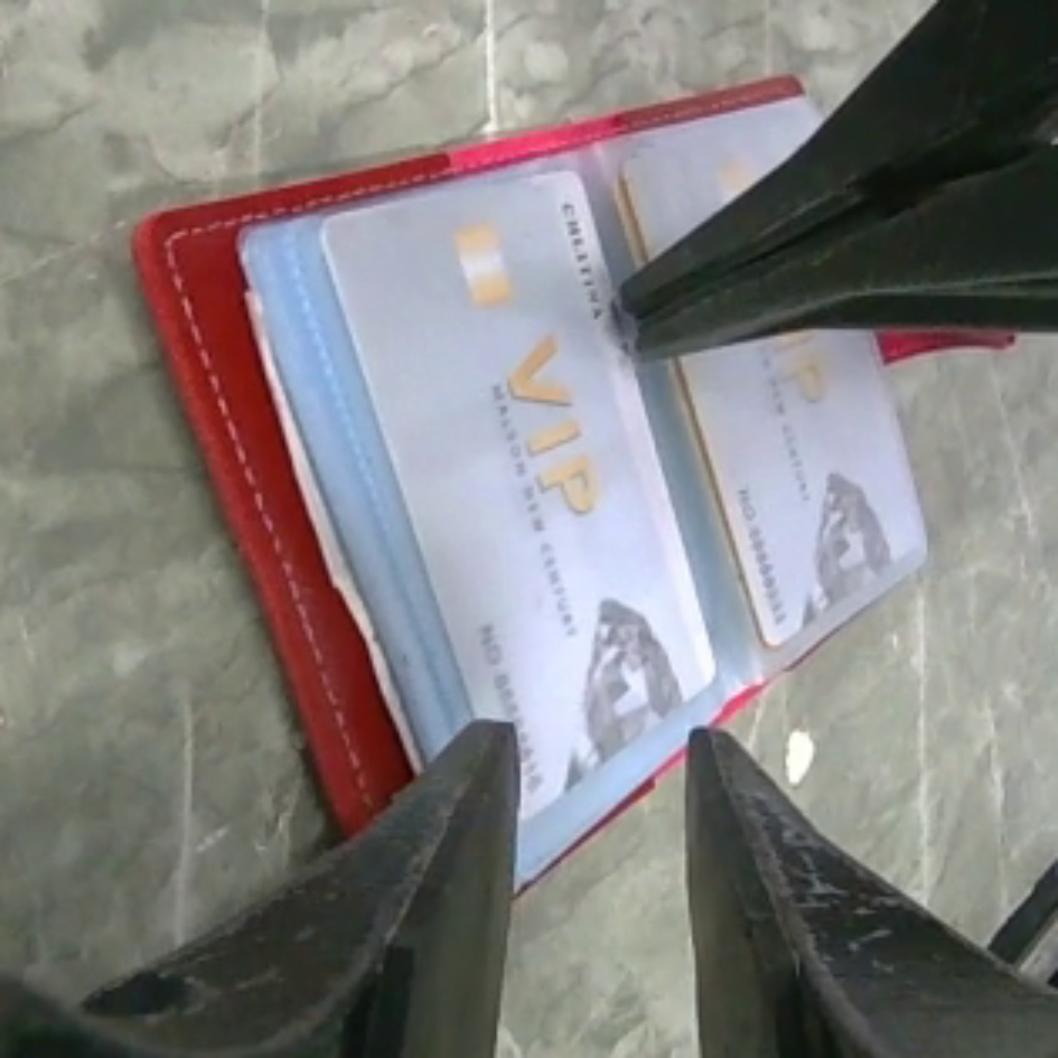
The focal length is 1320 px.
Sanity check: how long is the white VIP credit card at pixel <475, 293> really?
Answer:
8.6 cm
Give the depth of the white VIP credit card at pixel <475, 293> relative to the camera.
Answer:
18.5 cm
